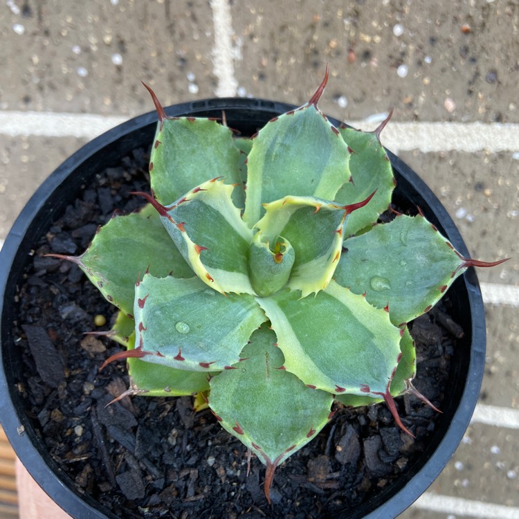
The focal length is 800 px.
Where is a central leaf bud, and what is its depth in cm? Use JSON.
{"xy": [269, 264], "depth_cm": 22.8}
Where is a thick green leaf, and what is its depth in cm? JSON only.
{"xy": [267, 403], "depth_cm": 22.7}
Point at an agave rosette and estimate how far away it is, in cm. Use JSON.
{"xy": [269, 275], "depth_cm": 23.1}
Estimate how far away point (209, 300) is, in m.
0.230
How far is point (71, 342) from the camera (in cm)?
27.2
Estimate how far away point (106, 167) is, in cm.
28.5
